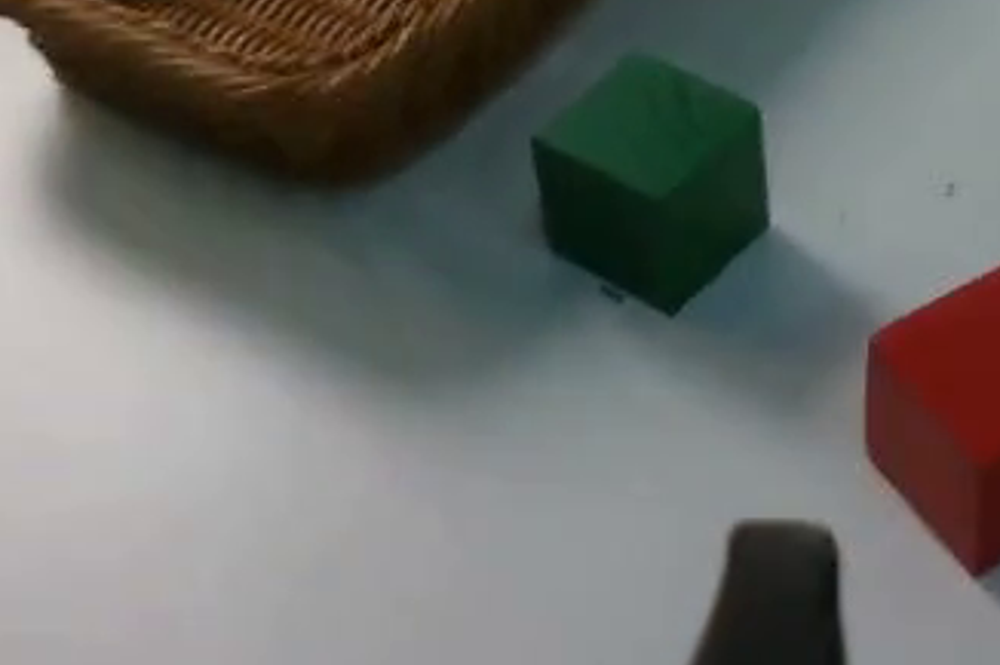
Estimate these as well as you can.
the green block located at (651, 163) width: 72 millimetres
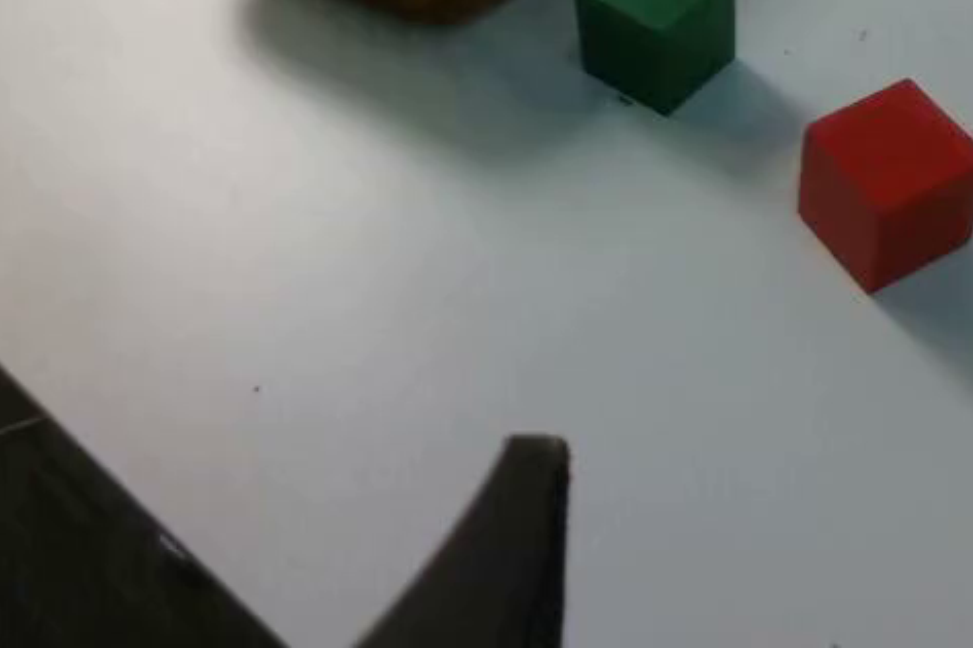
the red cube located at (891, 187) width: 72 millimetres
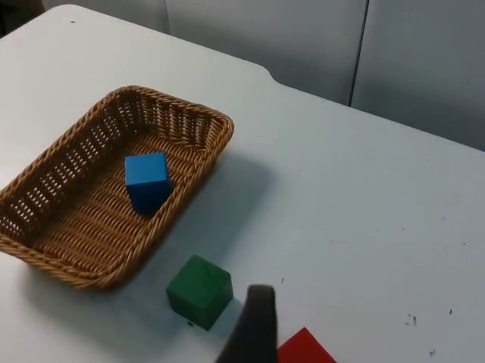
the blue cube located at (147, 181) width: 51 millimetres
